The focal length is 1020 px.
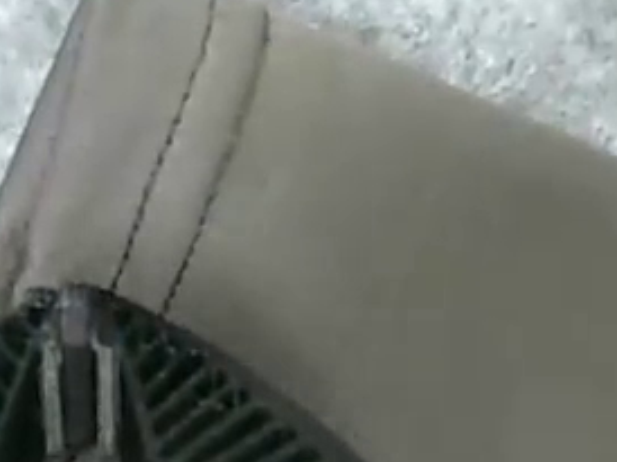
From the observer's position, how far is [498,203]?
0.427 ft

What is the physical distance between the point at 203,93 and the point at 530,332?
0.166ft

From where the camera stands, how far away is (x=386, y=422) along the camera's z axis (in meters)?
0.14

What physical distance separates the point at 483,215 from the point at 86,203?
0.157 feet

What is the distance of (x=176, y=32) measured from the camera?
11.6cm

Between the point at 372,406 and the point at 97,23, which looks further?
the point at 372,406

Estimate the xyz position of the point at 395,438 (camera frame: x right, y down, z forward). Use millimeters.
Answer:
(10, 26, 136)

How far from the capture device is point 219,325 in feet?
0.42

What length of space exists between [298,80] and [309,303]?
0.091ft

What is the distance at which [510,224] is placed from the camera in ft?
0.43

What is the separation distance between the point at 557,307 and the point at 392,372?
0.02 meters

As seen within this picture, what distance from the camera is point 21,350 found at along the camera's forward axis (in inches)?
4.11

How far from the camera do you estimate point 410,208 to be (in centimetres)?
12.8

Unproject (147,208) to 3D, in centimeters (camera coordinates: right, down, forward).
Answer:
(-1.9, -0.2, 12.1)

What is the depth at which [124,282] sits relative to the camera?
12.3cm

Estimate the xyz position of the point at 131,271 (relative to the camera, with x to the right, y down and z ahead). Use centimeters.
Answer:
(-2.1, 0.5, 12.3)

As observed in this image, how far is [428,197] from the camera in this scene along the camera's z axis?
128mm

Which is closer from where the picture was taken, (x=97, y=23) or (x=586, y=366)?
(x=97, y=23)
